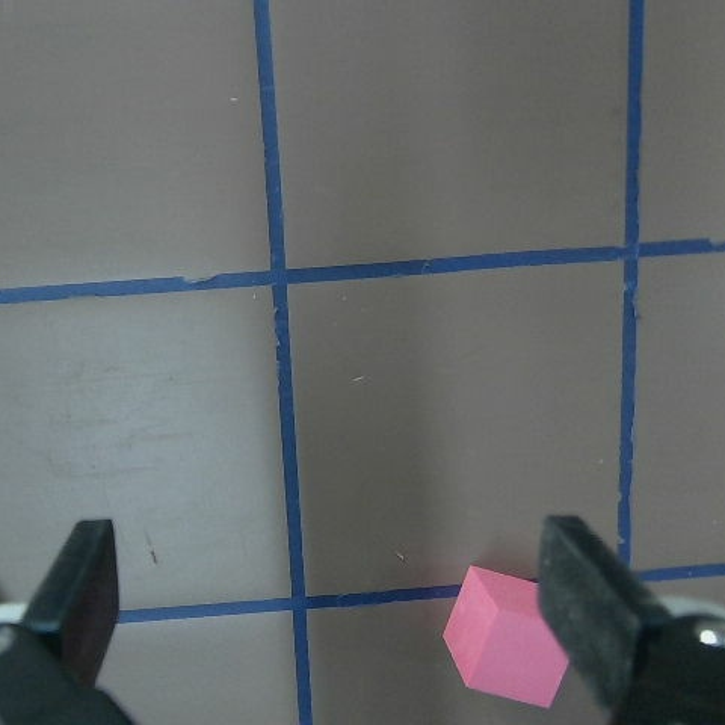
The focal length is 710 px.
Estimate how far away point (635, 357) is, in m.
0.486
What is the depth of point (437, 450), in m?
0.494
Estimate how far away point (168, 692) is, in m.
0.520
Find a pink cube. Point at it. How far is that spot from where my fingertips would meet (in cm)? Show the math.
Where the fingertips would meet: pixel (327, 531), depth ≈ 15.9 cm
Pink cube: pixel (508, 653), depth ≈ 45.5 cm
Forward = object depth - fingertip depth = 45.5 - 15.9 = 29.6 cm
Right of the fingertips ≈ 13.8 cm
Down from the fingertips ≈ 15.0 cm
Total distance = sqrt(forward^2 + right^2 + down^2) = sqrt(29.6^2 + 13.8^2 + 15.0^2) = 35.9 cm
